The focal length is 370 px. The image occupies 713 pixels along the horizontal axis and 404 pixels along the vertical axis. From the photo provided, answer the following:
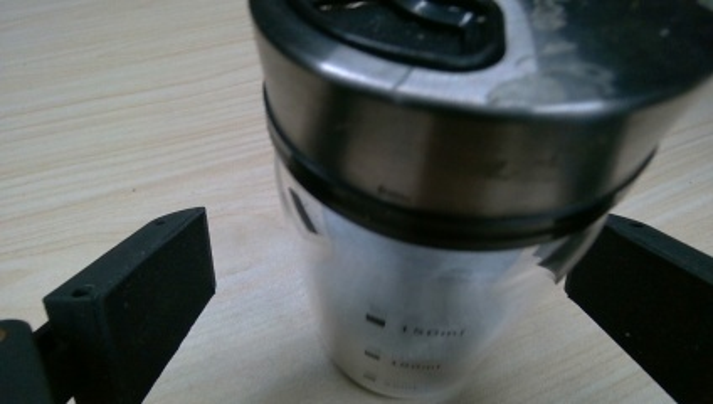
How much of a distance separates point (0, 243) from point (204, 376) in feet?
0.433

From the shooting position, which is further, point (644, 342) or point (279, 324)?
point (279, 324)

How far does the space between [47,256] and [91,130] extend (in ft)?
0.317

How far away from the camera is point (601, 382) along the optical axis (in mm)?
136

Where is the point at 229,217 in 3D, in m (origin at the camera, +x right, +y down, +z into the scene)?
(-0.066, 0.008, 0.188)

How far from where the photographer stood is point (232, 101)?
0.252 m

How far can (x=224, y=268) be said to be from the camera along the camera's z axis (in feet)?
0.554

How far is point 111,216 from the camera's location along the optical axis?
0.621 ft

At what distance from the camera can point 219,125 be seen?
0.775 feet

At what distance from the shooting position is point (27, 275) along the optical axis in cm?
16.7

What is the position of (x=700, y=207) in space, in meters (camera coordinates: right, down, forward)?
(0.179, 0.003, 0.188)

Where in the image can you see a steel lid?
(438, 169)

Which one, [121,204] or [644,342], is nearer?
[644,342]

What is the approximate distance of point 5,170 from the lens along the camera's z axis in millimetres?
211

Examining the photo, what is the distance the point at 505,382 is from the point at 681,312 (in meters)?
0.084

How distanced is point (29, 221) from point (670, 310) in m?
0.258

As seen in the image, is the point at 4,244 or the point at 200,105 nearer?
the point at 4,244

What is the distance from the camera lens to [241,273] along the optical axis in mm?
167
